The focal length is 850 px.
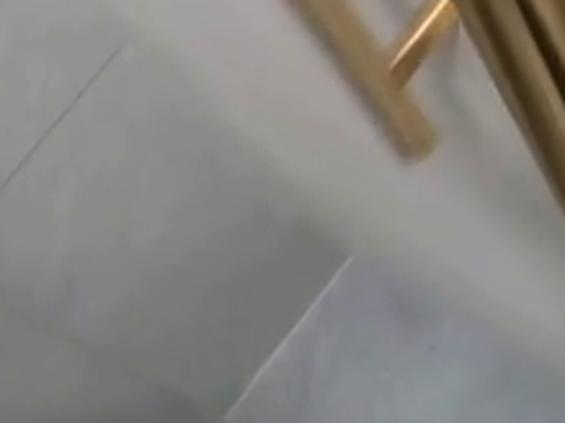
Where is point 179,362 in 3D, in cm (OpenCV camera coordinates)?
(-9.0, 13.2, 74.7)

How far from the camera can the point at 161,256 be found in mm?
676

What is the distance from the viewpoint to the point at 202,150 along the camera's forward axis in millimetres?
646

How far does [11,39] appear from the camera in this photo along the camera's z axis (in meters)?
0.52

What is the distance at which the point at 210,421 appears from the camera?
2.671ft

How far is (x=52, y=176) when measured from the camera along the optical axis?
585 millimetres

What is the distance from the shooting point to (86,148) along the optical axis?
0.59 m

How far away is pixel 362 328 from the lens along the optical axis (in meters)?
0.86

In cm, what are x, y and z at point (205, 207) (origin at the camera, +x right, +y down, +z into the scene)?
(-6.2, -0.3, 67.8)

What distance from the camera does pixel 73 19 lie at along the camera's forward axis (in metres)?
0.53

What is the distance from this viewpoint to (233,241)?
713 mm

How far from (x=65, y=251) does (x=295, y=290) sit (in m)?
0.24

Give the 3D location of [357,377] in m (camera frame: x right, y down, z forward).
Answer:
(0.073, 0.163, 0.847)
